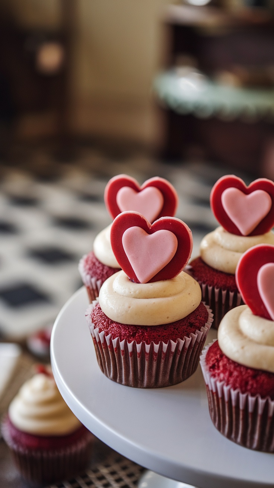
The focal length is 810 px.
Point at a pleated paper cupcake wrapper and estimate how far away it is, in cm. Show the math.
Position in the image: (147, 357)
Endpoints: (96, 356), (198, 359)
Size in pixels = √((198 − 96)² + (359 − 356)²) = 102 px
Real size ≈ 5.8 cm
Depth = focal length × real size / size in pixels = 810 × 5.8 / 102 = 46.1 cm
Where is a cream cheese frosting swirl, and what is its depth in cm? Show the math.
Position in the image: (148, 299)
Endpoints: (99, 301), (201, 297)
Size in pixels = √((201 − 99)² + (301 − 297)²) = 102 px
Real size ≈ 5.8 cm
Depth = focal length × real size / size in pixels = 810 × 5.8 / 102 = 46.1 cm
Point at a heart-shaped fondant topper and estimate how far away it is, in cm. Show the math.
Position in the image: (150, 247)
Endpoints: (110, 236), (189, 256)
Size in pixels = √((189 − 110)² + (256 − 236)²) = 81 px
Real size ≈ 4.6 cm
Depth = focal length × real size / size in pixels = 810 × 4.6 / 81 = 46.0 cm
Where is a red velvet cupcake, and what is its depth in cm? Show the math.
Position in the image: (149, 305)
Endpoints: (148, 387), (151, 225)
Size in pixels = √((151 − 148)² + (387 − 225)²) = 162 px
Real size ≈ 9.3 cm
Depth = focal length × real size / size in pixels = 810 × 9.3 / 162 = 46.5 cm
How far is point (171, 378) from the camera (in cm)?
46.9
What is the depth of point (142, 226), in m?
0.46
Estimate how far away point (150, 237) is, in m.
0.46
